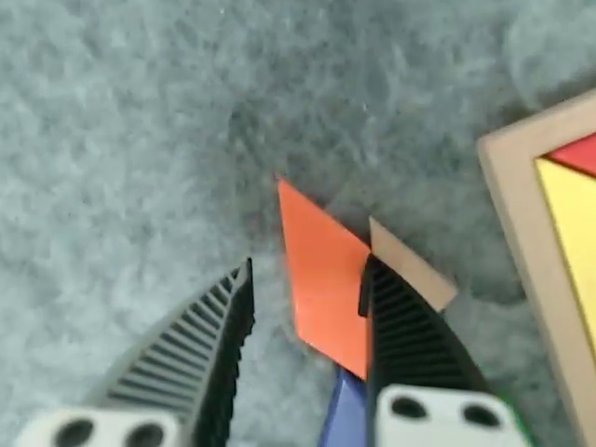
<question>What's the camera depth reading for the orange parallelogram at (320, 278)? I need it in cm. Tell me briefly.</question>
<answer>12.5 centimeters or so.</answer>
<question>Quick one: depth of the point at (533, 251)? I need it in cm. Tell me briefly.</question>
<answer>Roughly 12.1 centimeters from the viewpoint.</answer>
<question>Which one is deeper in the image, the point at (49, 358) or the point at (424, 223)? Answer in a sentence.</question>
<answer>My answer is the point at (49, 358).</answer>
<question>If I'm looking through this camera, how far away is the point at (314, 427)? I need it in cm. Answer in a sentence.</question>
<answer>It's 15.3 centimeters away.</answer>
